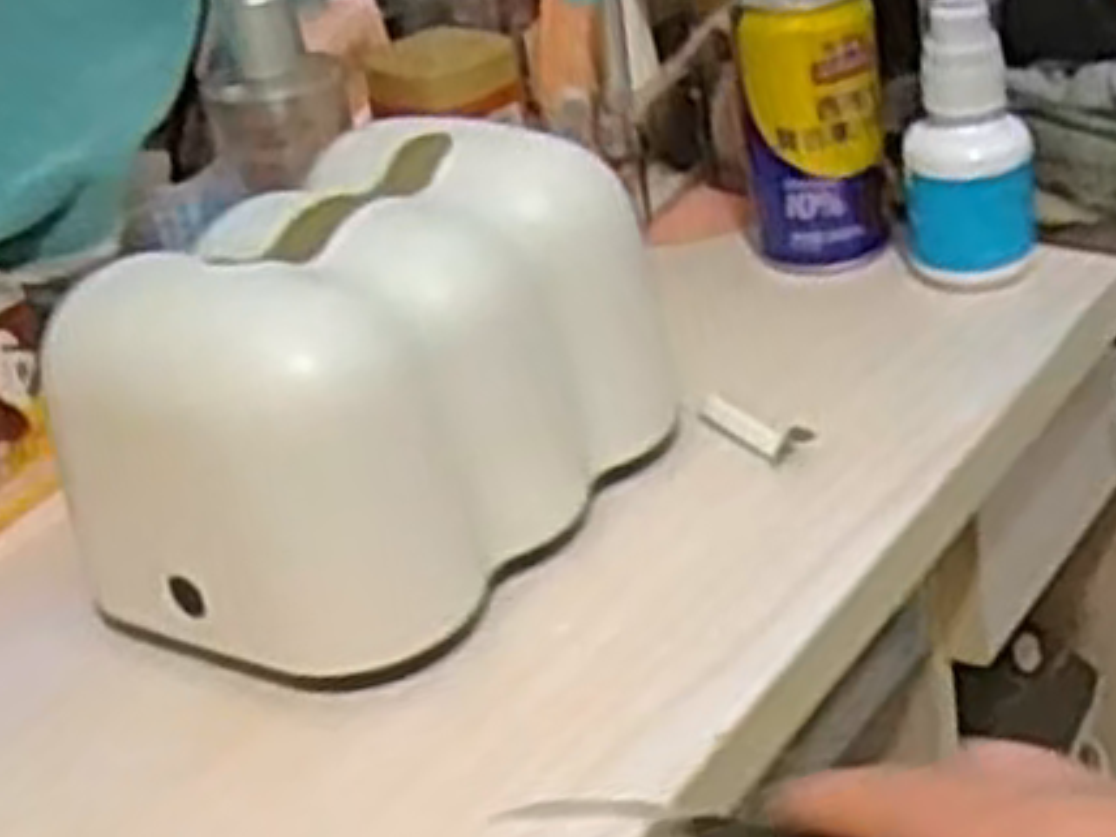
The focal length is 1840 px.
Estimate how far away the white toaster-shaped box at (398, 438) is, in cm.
59.3
